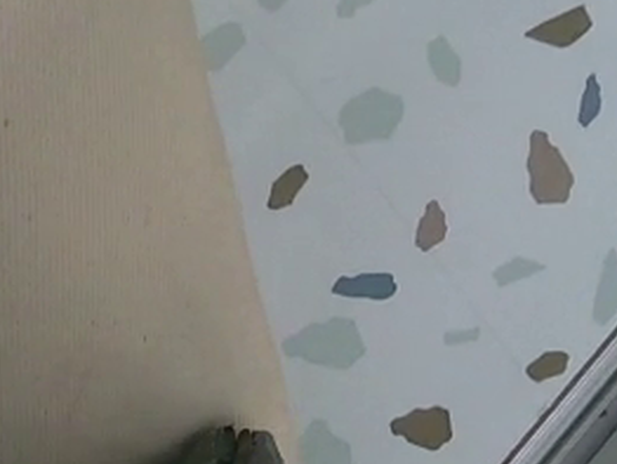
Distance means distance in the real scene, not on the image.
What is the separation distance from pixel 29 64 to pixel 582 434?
0.180 meters

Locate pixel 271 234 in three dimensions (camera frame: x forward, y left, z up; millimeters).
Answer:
(184, 7, -1)

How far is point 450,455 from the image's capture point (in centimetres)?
22.7

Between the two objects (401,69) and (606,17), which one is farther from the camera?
(606,17)

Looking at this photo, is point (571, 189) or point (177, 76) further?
point (571, 189)

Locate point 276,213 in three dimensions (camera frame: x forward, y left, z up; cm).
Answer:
(18.4, 0.6, 0.4)

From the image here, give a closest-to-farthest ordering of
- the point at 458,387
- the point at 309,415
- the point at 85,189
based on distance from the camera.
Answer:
the point at 85,189 → the point at 309,415 → the point at 458,387

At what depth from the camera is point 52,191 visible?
0.154 metres

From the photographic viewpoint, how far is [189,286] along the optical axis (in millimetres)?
166

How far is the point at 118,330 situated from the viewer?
160 mm

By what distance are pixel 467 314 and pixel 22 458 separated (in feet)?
0.355

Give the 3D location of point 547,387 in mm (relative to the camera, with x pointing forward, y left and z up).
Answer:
(238, -62, -40)

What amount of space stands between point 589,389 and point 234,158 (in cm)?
12.9

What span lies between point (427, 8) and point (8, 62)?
8.4 centimetres

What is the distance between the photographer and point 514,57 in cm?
20.3

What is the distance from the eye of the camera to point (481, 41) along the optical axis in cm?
19.7

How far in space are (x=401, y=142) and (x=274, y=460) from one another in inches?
3.48

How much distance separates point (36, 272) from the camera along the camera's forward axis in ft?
0.505

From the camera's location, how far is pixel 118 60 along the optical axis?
0.158 m

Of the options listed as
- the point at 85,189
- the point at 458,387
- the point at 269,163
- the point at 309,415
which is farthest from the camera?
the point at 458,387

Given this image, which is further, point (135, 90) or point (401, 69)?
point (401, 69)

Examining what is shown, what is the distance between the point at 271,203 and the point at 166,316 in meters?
0.033

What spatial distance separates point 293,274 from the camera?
0.189 meters
